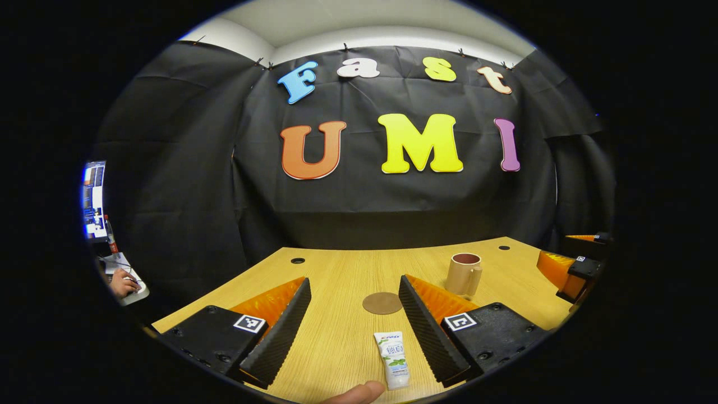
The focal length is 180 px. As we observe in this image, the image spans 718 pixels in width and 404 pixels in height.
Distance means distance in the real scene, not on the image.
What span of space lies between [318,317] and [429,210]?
556mm

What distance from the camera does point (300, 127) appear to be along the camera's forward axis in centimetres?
66.6

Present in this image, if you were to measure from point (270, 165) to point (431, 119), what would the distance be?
710mm

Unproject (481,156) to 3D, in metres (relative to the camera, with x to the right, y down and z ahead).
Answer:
(0.529, -0.239, 0.601)

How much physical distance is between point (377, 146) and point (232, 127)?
0.698 meters

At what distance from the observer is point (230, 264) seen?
1.965 ft

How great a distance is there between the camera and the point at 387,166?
65.5 cm

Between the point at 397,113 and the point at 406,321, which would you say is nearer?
the point at 406,321

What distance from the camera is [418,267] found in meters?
0.491

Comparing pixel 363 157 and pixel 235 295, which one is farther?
pixel 363 157

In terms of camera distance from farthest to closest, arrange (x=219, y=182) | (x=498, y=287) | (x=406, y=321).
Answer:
(x=219, y=182), (x=498, y=287), (x=406, y=321)

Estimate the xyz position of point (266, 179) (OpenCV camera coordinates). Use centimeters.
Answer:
(-36.9, -12.6, 66.0)

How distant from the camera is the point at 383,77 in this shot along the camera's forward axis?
648 mm

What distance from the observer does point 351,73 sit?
653 mm

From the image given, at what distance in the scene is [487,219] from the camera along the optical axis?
0.639 meters

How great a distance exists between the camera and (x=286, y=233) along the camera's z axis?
0.690 m

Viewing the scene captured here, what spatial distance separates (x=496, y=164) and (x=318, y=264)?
83.8 centimetres

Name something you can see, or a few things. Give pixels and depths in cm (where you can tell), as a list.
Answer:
- beige cup (464, 274): 30.3 cm
- wooden desktop (336, 275): 46.6 cm
- monitor (93, 199)
- round brown coaster (382, 303): 32.9 cm
- mouse (134, 287)
- small white toothpaste tube (394, 359)
